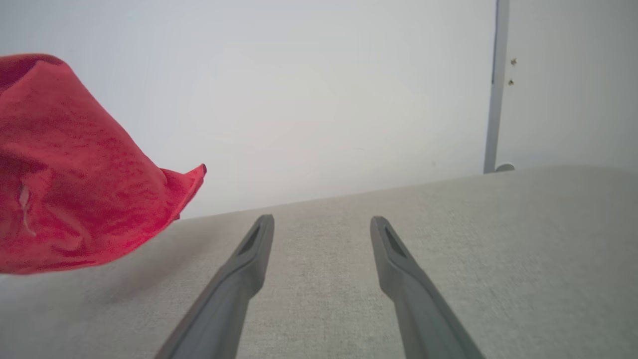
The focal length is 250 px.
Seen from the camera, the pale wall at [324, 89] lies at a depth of 46.4cm.
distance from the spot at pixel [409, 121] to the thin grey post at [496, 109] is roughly 18.0cm
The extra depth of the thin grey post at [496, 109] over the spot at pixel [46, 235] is 30.4cm.
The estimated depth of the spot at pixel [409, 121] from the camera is 47.7cm.
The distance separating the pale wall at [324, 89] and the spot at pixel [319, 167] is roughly 16.2cm.
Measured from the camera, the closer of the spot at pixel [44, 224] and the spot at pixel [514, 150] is the spot at pixel [44, 224].
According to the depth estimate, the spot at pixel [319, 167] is 53.8cm from the camera.
